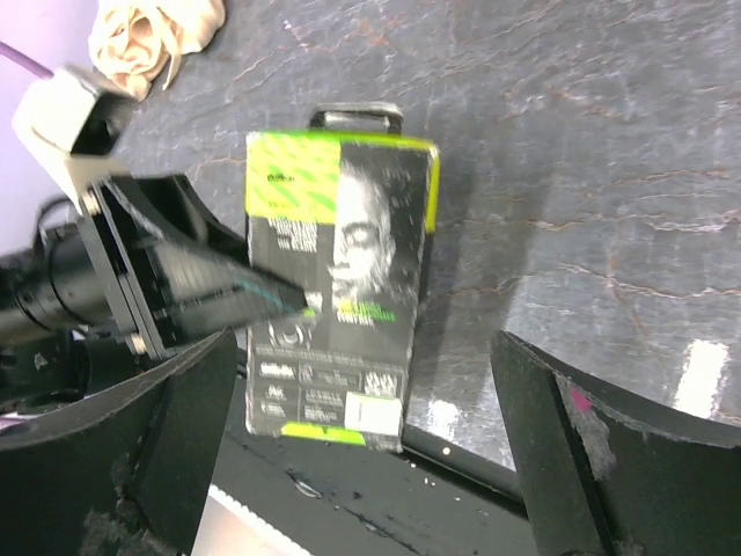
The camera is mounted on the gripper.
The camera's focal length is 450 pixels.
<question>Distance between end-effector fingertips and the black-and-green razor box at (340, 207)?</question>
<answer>Something like 0.112m.</answer>
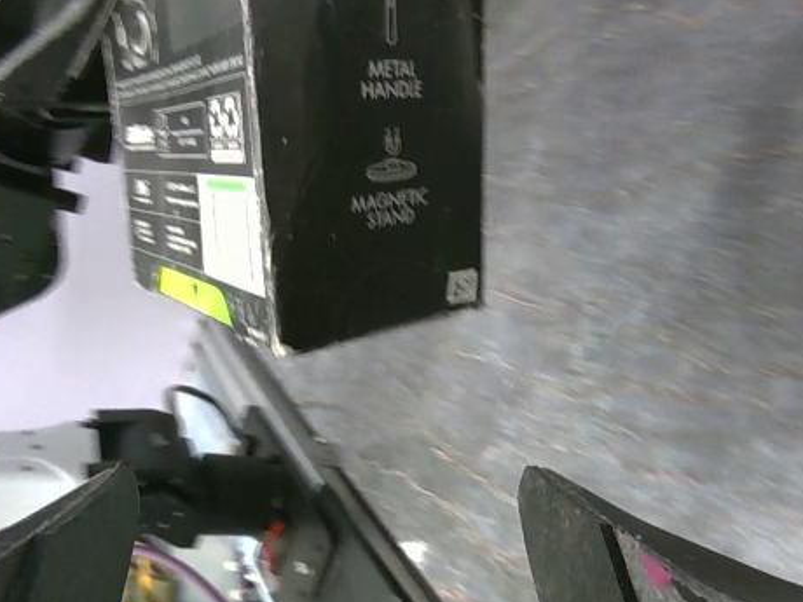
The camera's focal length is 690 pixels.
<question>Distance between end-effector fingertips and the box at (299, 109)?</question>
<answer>Something like 0.076m.</answer>
